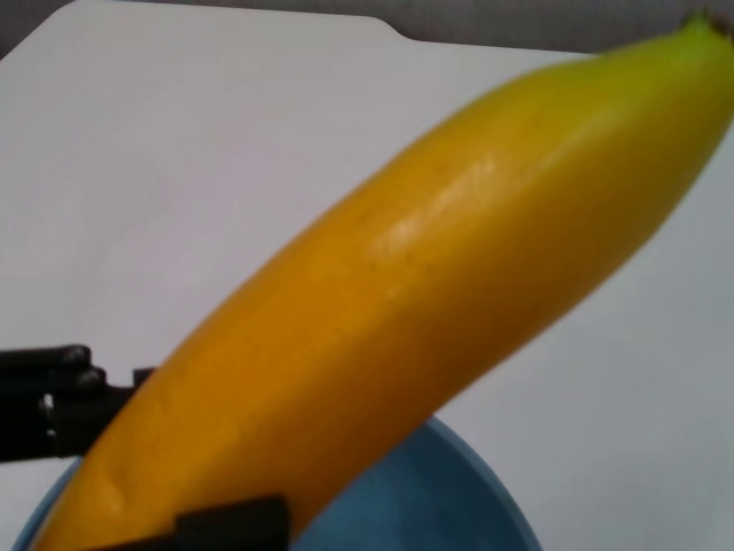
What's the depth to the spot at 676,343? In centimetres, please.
About 31.2 cm.
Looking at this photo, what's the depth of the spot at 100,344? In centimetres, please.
About 34.4 cm.
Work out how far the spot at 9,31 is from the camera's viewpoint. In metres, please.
About 0.618 m.
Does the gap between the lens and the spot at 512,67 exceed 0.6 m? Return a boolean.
False
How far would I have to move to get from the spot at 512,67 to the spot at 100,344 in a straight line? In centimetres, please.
About 29.5 cm.
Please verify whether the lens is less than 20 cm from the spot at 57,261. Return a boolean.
False
